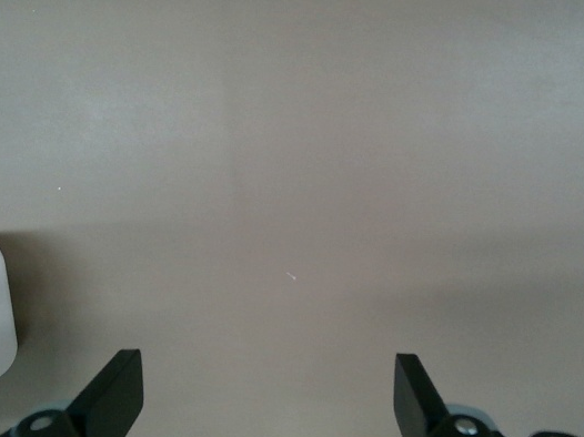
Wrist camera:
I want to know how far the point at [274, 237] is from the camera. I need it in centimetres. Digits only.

55.3

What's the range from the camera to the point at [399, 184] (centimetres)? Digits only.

53.9

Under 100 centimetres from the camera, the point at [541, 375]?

yes

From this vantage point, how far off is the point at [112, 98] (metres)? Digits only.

0.536

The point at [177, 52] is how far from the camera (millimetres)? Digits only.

526

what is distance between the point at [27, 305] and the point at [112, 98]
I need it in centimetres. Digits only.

29.8

